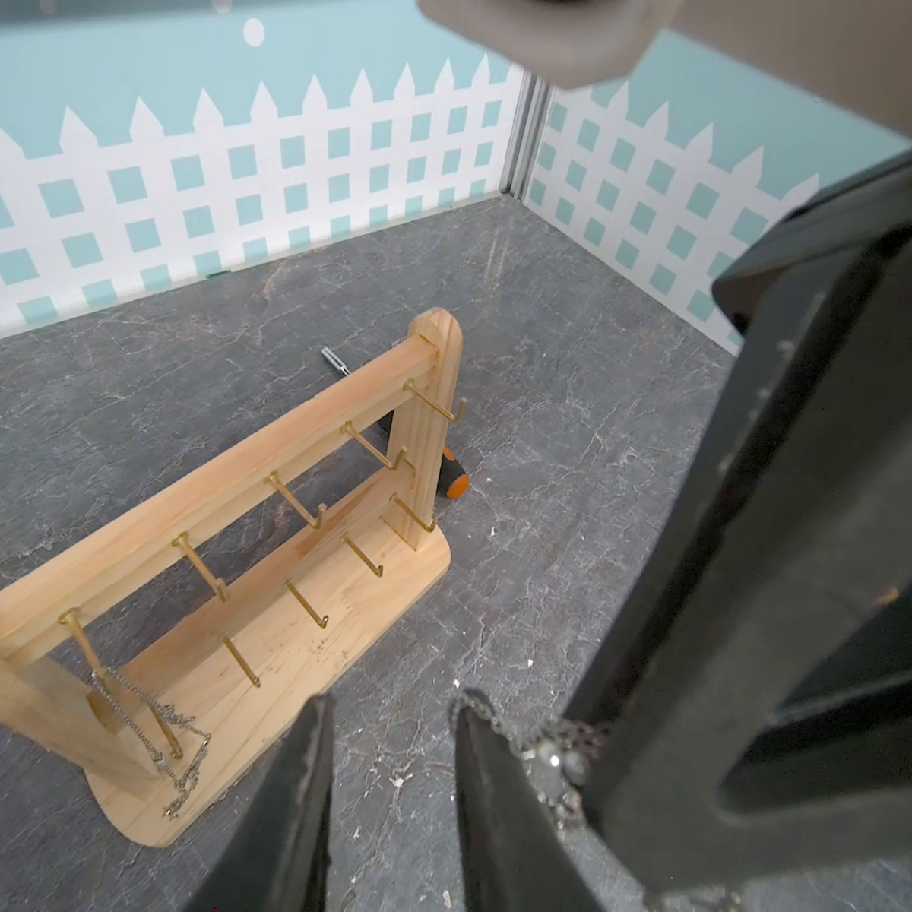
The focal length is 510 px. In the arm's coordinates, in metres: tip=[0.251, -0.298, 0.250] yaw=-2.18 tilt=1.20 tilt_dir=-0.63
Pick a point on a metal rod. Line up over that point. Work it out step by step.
Metal rod: at (182, 539)
Where the gripper would land: (366, 861)
Offset right in the picture ≈ -0.074 m
Offset up in the picture ≈ 0.073 m
Picture right, in the arm's axes = (cos(yaw), sin(yaw)) = (cos(-2.18), sin(-2.18)) = (-0.572, -0.820)
Picture up, in the arm's axes = (-sin(yaw), cos(yaw)) = (0.820, -0.572)
Move = offset right · picture right + offset up · picture up = -0.074 · (-0.572, -0.820) + 0.073 · (0.820, -0.572) = (0.102, 0.019) m
New position = tip + move = (0.251, -0.298) + (0.102, 0.019) = (0.353, -0.279) m
Distance to move = √(0.102² + 0.019²) = 0.104 m
Lined up before the move (within 0.02 m)? 0.104 ≥ 0.02, so no
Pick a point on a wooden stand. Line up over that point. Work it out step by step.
Wooden stand: at (283, 628)
Where the gripper would land: (366, 861)
Offset right in the picture ≈ -0.058 m
Offset up in the picture ≈ 0.109 m
Picture right, in the arm's axes = (cos(yaw), sin(yaw)) = (cos(-2.18), sin(-2.18)) = (-0.572, -0.820)
Picture up, in the arm's axes = (-sin(yaw), cos(yaw)) = (0.820, -0.572)
Move = offset right · picture right + offset up · picture up = -0.058 · (-0.572, -0.820) + 0.109 · (0.820, -0.572) = (0.123, -0.015) m
New position = tip + move = (0.251, -0.298) + (0.123, -0.015) = (0.374, -0.313) m
Distance to move = √(0.123² + (-0.015)²) = 0.124 m
Lined up before the move (within 0.02 m)? 0.124 ≥ 0.02, so no
